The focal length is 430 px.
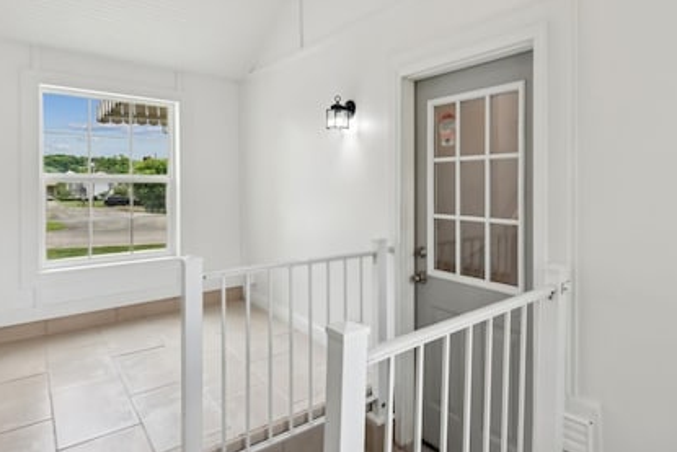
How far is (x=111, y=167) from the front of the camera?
166 inches

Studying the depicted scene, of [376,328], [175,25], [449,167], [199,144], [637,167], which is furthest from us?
[199,144]

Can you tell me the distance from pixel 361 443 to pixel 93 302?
3712 millimetres

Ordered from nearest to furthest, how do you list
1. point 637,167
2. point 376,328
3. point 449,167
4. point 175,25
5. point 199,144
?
point 637,167
point 449,167
point 376,328
point 175,25
point 199,144

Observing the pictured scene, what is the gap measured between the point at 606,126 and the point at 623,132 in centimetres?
7

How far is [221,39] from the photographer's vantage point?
3893 millimetres

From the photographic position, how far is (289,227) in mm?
3803

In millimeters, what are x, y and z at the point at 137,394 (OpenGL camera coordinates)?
(-1154, -980, -2894)

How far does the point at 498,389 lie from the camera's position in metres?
2.09

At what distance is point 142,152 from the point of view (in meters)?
4.33

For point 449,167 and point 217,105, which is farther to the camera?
point 217,105

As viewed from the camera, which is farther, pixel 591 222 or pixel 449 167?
pixel 449 167

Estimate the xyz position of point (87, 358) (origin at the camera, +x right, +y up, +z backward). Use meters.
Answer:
(-1.74, -0.92, -3.51)

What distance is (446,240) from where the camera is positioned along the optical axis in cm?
234

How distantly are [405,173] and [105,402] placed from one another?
2169 mm

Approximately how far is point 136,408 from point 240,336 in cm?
104

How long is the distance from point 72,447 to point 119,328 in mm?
1834

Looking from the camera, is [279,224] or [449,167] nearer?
[449,167]

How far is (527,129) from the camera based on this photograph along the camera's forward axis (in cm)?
184

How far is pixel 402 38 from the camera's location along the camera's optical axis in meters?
2.40

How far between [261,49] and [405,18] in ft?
6.71

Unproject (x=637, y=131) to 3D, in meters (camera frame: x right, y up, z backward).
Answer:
(1.12, 0.35, -1.41)

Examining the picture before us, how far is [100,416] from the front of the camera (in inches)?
104
